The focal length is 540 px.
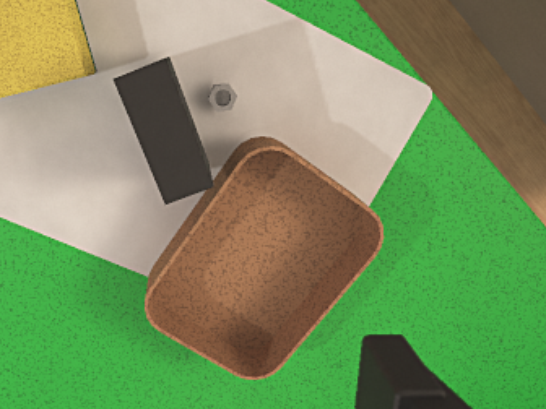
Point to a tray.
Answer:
(260, 260)

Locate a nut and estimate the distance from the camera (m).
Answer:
(231, 98), 0.417 m

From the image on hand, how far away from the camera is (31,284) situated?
440mm

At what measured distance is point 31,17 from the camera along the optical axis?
352 millimetres

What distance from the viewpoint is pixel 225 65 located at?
1.378ft

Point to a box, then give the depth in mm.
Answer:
(164, 130), 339 mm

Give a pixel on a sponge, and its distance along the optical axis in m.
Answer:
(10, 43), 0.353 m

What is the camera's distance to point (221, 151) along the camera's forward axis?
437 millimetres
